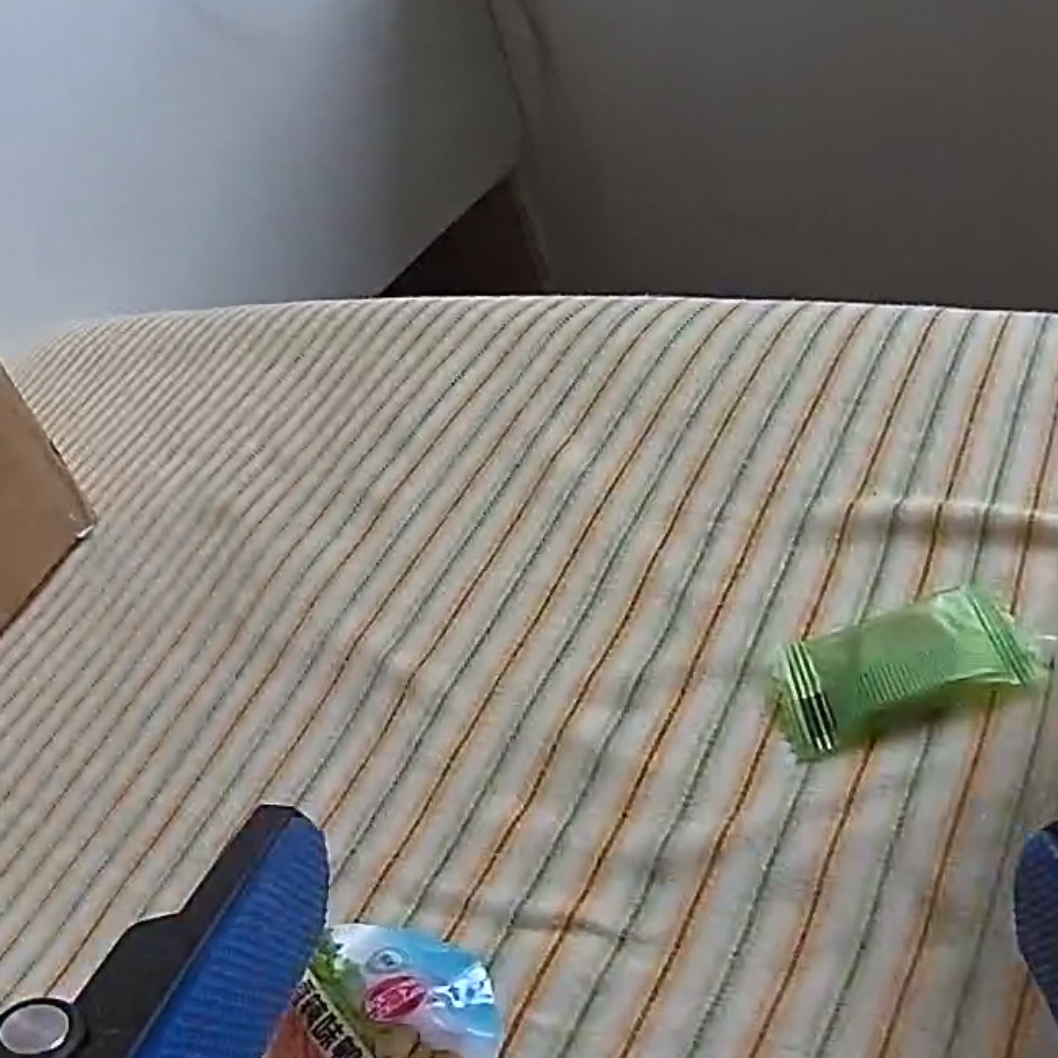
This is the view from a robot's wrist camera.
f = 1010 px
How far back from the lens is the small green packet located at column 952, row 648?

Maybe 6.9 inches.

